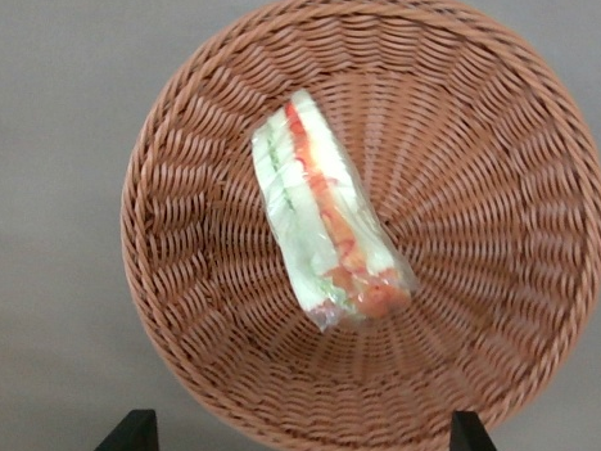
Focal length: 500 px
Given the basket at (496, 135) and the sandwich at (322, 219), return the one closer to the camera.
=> the sandwich
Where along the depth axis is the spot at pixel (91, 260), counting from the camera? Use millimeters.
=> 377 millimeters
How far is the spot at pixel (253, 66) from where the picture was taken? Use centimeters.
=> 30.7 centimeters
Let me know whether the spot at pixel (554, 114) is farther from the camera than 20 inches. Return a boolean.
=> false
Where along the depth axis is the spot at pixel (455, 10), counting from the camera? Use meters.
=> 0.272 meters
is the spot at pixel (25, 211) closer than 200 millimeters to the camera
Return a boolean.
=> false
